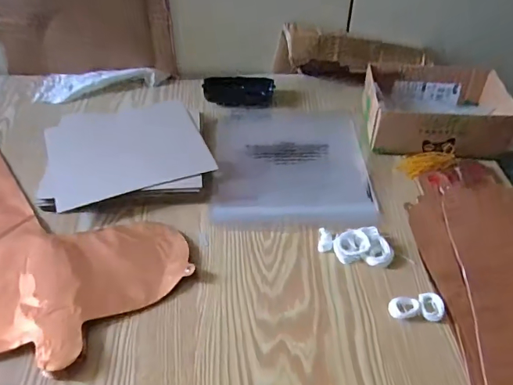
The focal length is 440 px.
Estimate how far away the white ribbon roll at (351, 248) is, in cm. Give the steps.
Edges: (335, 254), (367, 236)
Real size: about 4.0 cm
Size in pixels = sqrt((367 - 335)^2 + (254 - 236)^2) = 37 px
Depth = focal length * real size / size in pixels = 440 * 4.0 / 37 = 47.6 cm
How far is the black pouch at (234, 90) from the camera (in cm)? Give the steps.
Edges: (203, 91), (273, 92)
Real size: about 11.2 cm
Size in pixels = sqrt((273 - 203)^2 + (92 - 91)^2) = 70 px
Depth = focal length * real size / size in pixels = 440 * 11.2 / 70 = 70.4 cm
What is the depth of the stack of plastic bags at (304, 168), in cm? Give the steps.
Edges: (211, 198), (376, 198)
Real size: about 22.2 cm
Size in pixels = 376 - 211 = 165 px
Depth = focal length * real size / size in pixels = 440 * 22.2 / 165 = 59.2 cm
